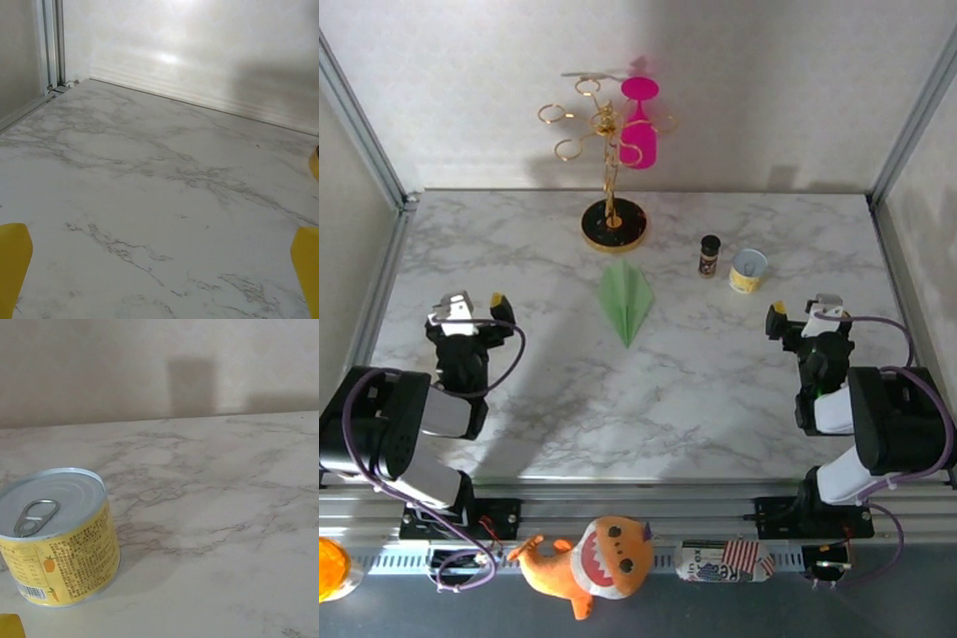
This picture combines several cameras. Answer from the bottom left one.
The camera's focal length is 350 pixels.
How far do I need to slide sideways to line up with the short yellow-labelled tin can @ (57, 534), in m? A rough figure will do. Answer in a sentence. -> The side offset from the fingertips to the short yellow-labelled tin can @ (57, 534) works out to 0.08 m to the left.
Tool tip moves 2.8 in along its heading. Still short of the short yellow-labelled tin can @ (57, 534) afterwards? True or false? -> true
